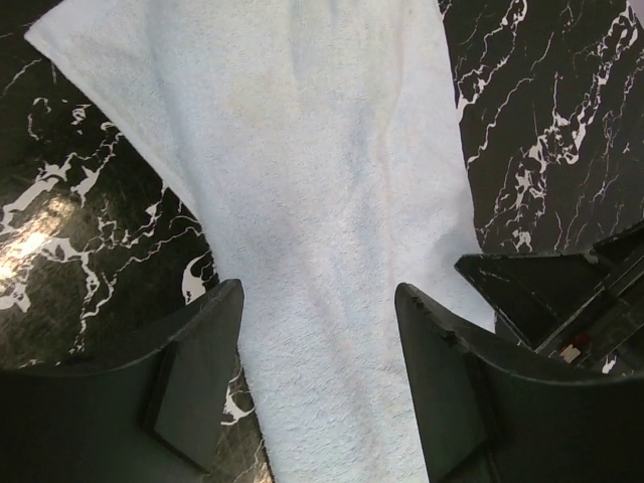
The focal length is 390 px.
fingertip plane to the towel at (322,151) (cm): 14.7
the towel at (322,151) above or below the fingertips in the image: above
